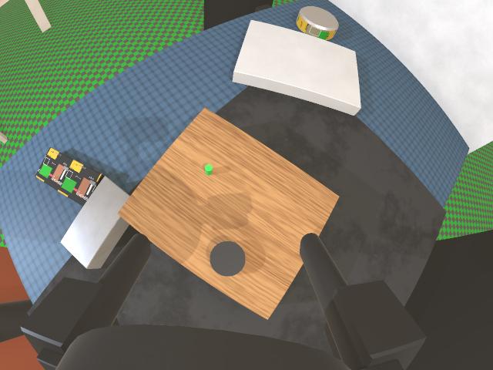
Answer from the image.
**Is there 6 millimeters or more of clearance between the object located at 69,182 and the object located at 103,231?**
No

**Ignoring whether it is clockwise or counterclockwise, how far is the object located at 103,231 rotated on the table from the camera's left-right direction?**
58 degrees

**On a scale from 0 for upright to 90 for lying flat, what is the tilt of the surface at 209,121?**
90 degrees

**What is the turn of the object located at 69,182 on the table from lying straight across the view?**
21 degrees

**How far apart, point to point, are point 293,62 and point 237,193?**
249 millimeters

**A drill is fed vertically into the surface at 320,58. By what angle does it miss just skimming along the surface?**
90 degrees

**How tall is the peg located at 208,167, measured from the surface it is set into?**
12 millimeters

